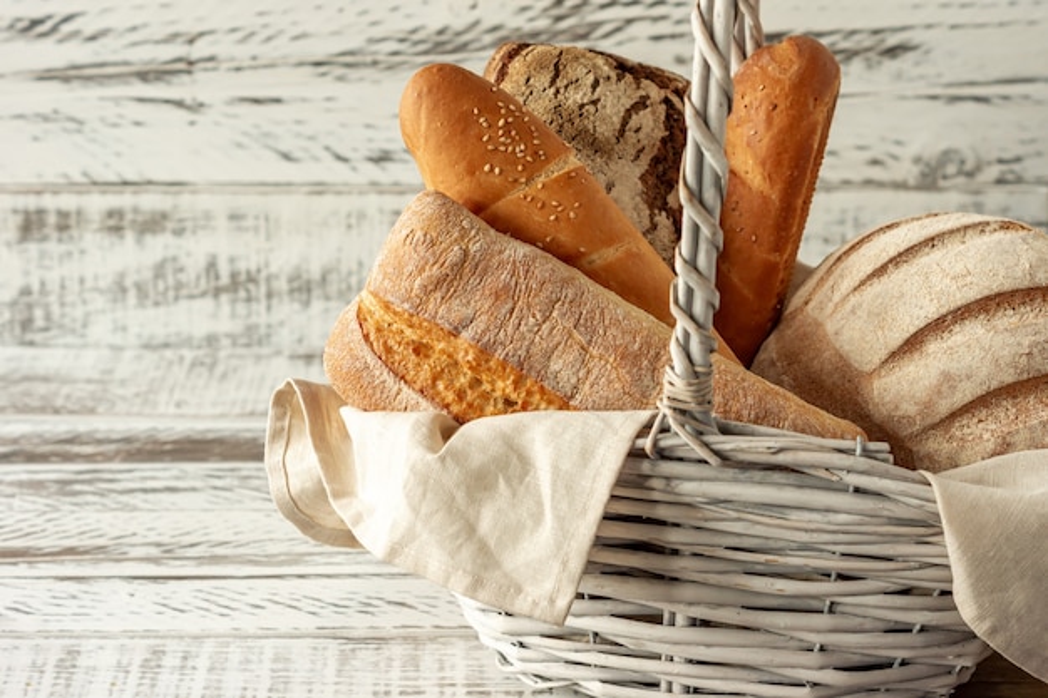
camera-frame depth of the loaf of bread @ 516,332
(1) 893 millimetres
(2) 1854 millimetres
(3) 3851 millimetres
(1)

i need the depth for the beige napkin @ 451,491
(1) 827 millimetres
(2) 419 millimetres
(1)

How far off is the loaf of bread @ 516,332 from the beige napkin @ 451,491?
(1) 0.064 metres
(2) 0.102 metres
(2)

